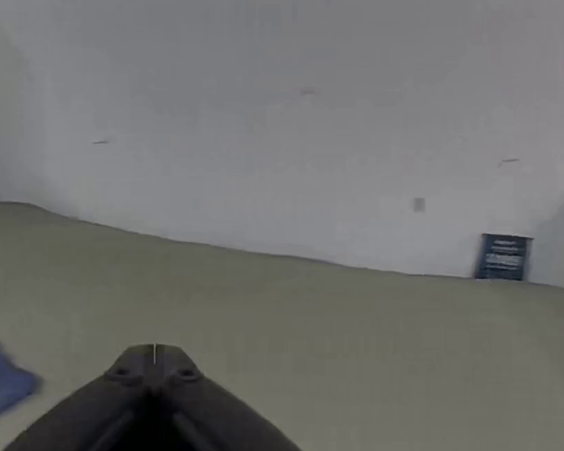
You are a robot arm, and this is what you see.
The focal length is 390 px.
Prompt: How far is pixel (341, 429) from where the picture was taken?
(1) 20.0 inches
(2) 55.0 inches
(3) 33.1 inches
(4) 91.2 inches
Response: 1

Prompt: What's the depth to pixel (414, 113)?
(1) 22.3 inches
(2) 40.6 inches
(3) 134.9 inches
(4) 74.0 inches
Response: 2

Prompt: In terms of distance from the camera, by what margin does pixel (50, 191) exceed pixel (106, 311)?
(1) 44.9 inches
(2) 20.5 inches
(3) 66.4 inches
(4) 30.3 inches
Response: 2

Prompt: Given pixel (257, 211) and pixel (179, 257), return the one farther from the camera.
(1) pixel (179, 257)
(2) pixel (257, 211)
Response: 2

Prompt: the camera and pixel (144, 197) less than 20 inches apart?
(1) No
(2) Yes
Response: 1

